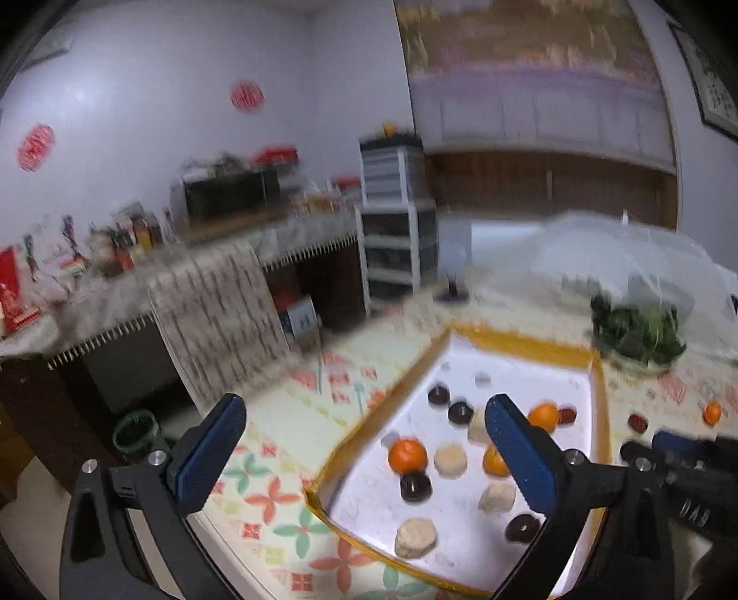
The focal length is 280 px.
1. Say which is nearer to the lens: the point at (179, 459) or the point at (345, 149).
the point at (179, 459)
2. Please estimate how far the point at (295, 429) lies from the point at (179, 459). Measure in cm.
25.0 cm
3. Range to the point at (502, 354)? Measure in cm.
36.3 cm
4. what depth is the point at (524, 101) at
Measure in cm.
97.4 cm
